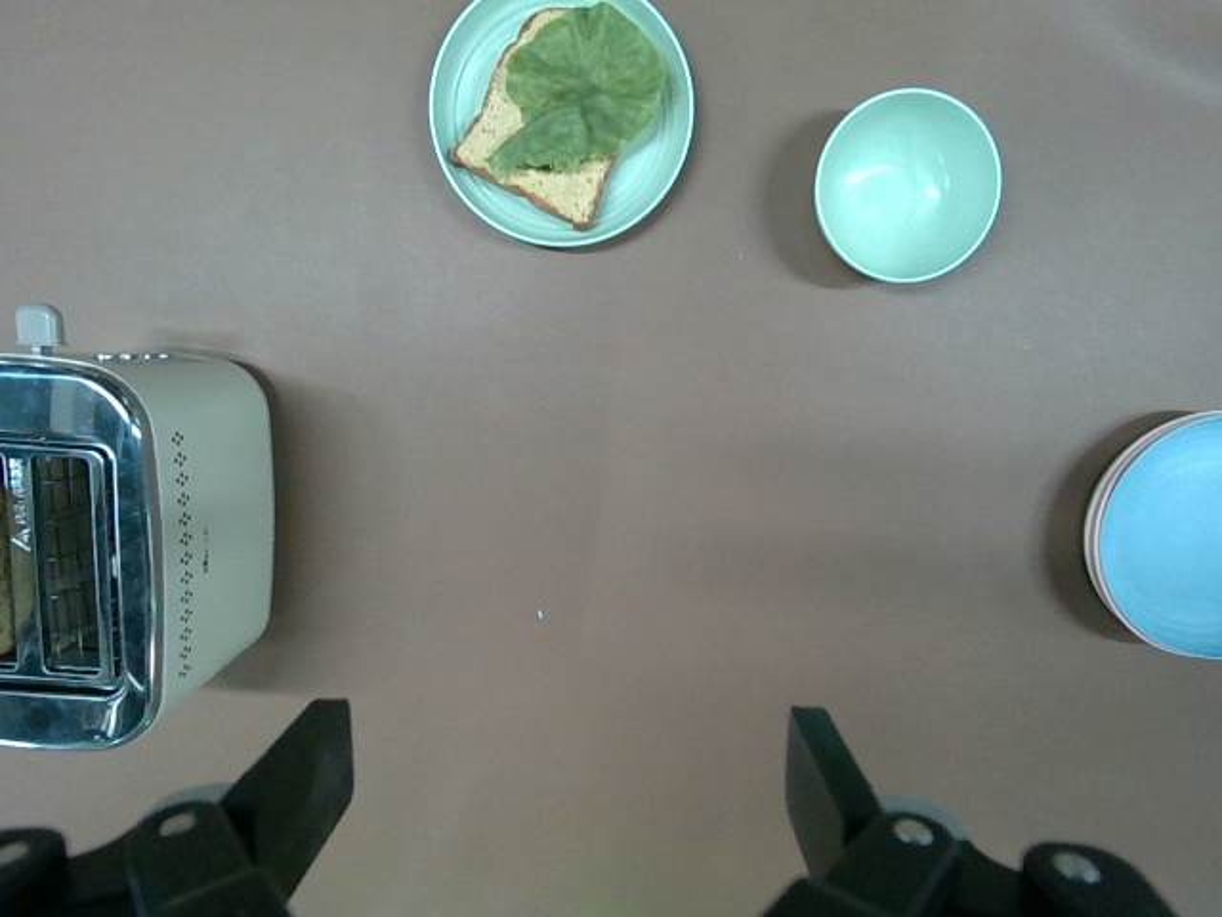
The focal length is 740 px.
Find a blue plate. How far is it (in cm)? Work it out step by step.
Location: (1156, 507)
Edges: (1154, 430), (1154, 644)
Size in the image = 644 - 430 = 214 px
Physical size: about 17.3 cm
Distance from the camera = focal length * physical size / size in the image = 740 * 17.3 / 214 = 59.8 cm
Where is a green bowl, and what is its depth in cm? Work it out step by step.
Location: (909, 163)
Edges: (828, 145), (990, 226)
Size in the image = sqrt((990 - 828)^2 + (226 - 145)^2) = 181 px
Physical size: about 13.4 cm
Distance from the camera = focal length * physical size / size in the image = 740 * 13.4 / 181 = 54.8 cm
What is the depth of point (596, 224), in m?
0.576
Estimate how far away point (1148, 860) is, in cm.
65.7
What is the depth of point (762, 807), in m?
0.658
